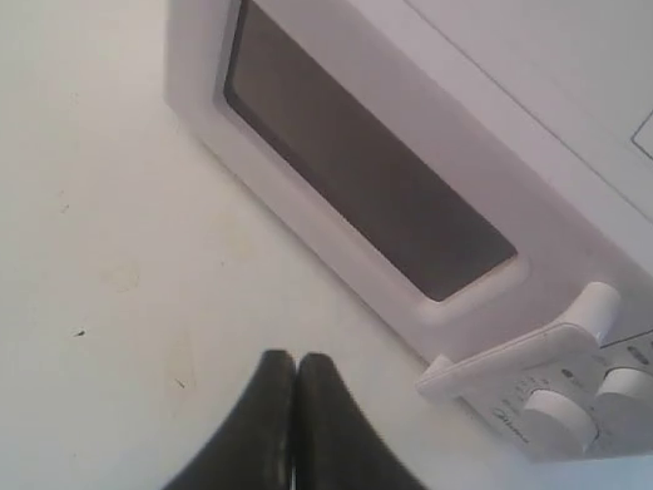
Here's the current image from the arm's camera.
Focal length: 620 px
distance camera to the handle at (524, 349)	348 mm
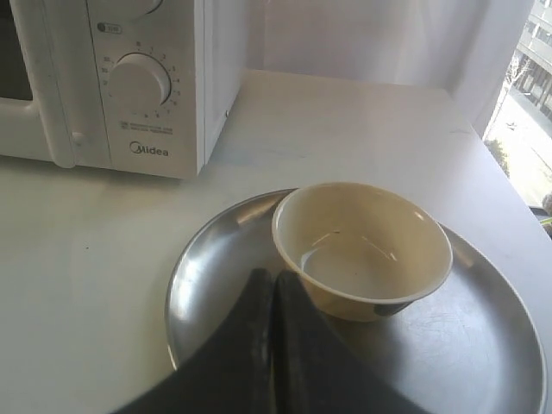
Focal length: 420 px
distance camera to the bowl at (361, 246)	355 mm
